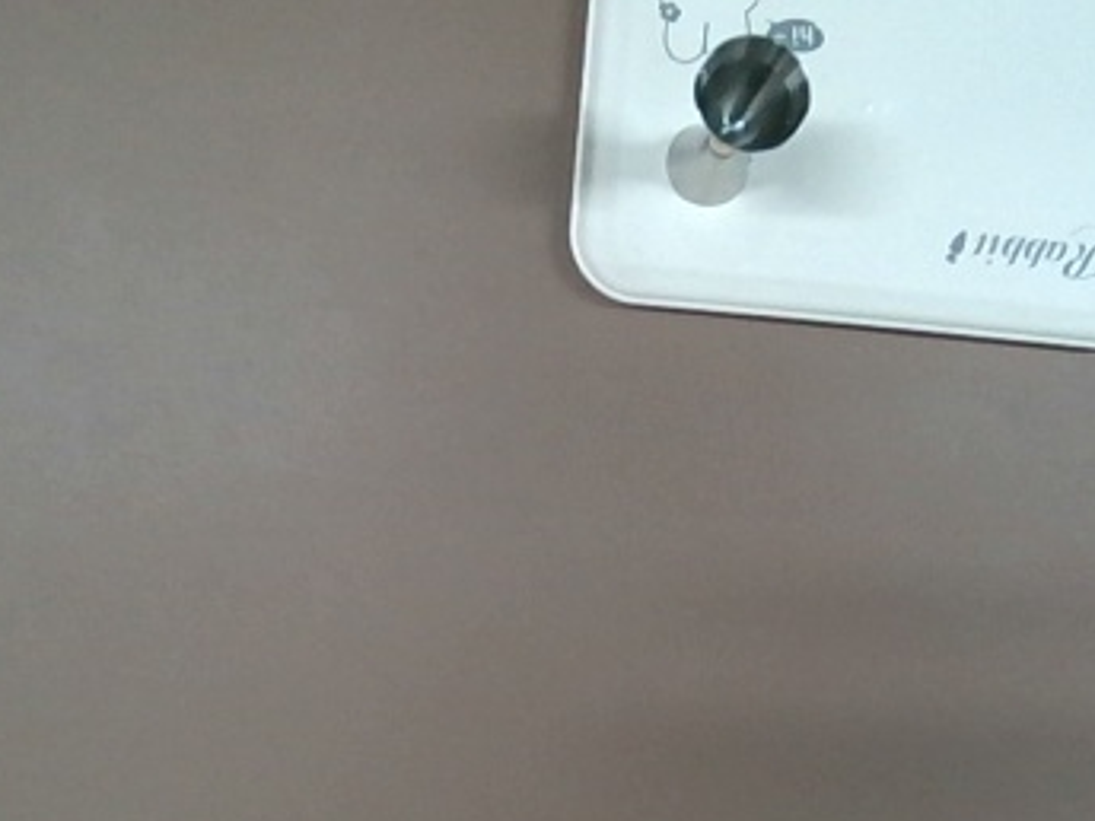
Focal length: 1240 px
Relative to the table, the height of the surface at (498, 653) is 0.0 centimeters.
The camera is 61.2 centimeters above the table.
